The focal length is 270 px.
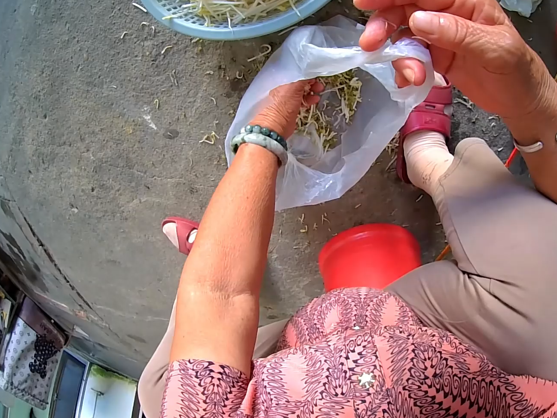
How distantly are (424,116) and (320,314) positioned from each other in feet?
1.072

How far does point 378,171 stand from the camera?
1.569 ft

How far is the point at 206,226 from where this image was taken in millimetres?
252

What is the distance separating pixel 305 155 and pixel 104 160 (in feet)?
1.548

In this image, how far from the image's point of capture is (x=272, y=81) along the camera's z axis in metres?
0.268

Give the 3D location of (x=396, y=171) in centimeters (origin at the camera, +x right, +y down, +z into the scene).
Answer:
(22.4, -7.2, 46.4)

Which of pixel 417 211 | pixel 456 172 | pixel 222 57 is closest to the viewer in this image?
pixel 456 172

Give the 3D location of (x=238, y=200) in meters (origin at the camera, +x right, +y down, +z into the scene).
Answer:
(-0.040, -0.008, 0.262)

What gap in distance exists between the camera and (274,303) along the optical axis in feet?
2.754

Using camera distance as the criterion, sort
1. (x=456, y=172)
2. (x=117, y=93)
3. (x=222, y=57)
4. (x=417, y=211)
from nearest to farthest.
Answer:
(x=456, y=172) → (x=222, y=57) → (x=117, y=93) → (x=417, y=211)

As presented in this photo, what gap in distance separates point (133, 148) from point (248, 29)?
0.379m

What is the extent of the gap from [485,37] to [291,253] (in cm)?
60.4

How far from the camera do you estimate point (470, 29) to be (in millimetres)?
86

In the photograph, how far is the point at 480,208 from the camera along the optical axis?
0.630 ft

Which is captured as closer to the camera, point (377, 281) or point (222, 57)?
point (222, 57)

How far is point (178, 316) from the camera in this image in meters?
0.221

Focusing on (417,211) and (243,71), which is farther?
(417,211)

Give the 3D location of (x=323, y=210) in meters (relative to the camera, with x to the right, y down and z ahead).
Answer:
(0.093, 0.003, 0.545)

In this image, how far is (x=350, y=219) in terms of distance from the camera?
56.2 cm

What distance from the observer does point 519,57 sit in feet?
0.248

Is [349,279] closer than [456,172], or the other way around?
[456,172]

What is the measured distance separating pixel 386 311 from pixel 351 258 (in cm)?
23.9

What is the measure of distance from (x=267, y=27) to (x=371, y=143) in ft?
0.586
